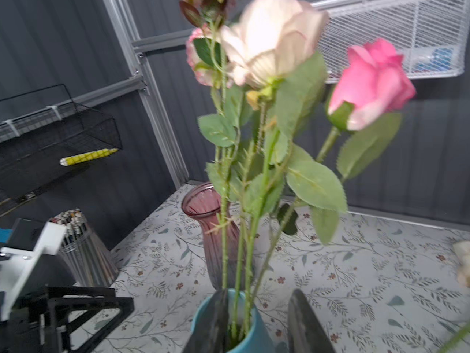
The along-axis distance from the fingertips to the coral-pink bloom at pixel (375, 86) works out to 10.3 centimeters.
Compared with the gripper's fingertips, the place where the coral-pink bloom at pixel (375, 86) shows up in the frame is higher.
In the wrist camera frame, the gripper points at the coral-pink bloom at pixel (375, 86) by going up.
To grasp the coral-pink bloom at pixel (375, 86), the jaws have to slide right.
